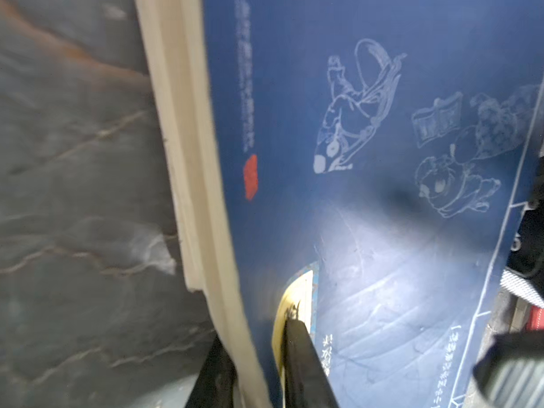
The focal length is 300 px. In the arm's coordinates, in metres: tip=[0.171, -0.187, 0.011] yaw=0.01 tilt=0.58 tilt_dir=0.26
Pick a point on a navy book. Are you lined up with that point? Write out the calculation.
Navy book: at (385, 77)
Going straight down, the gripper lands at: (261, 348)
Offset right in the image ≈ 0.042 m
Offset up in the image ≈ 0.076 m
Image right, in the arm's axes = (cos(yaw), sin(yaw)) = (cos(0.01), sin(0.01)) = (1.000, 0.010)
Image up, in the arm's axes = (-sin(yaw), cos(yaw)) = (-0.010, 1.000)
Move = offset right · image right + offset up · image up = 0.042 · (1.000, 0.010) + 0.076 · (-0.010, 1.000) = (0.041, 0.076) m
Target = tip + move = (0.171, -0.187) + (0.041, 0.076) = (0.212, -0.111) m
Length of the move = √(0.041² + 0.076²) = 0.086 m
Lined up (within 0.02 m)? 0.086 ≥ 0.02, so no
